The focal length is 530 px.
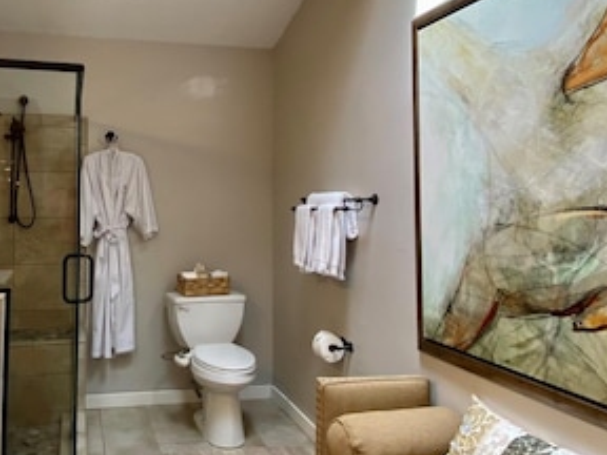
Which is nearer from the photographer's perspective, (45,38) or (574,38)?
(574,38)

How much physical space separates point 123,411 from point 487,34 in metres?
2.92

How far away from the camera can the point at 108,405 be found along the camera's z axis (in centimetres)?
336

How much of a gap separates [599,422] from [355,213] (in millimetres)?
1308

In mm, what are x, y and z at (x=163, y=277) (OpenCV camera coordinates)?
(-968, 330, 3485)

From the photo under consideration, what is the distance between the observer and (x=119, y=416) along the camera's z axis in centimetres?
328

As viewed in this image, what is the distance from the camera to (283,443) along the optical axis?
3.13 metres

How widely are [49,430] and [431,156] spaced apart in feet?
7.08

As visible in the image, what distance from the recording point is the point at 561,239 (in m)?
1.73

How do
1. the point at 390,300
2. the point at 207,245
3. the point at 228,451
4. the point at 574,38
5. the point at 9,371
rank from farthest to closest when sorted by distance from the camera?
the point at 207,245, the point at 228,451, the point at 390,300, the point at 9,371, the point at 574,38

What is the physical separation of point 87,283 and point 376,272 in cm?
167

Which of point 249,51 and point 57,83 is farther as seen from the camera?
point 249,51

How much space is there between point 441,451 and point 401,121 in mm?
1276

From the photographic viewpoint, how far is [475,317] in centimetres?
203

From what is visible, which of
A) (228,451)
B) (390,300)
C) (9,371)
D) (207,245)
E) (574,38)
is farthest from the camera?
(207,245)

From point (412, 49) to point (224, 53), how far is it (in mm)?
1651

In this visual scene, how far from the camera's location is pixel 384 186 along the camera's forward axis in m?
2.53

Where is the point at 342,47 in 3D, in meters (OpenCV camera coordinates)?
(0.17, -0.96, 2.85)

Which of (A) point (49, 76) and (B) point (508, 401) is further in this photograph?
(A) point (49, 76)

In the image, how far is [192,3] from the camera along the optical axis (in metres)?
3.07

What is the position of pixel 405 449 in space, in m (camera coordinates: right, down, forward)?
(0.30, 0.73, 1.97)

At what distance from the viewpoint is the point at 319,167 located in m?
3.10

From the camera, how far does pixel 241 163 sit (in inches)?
145
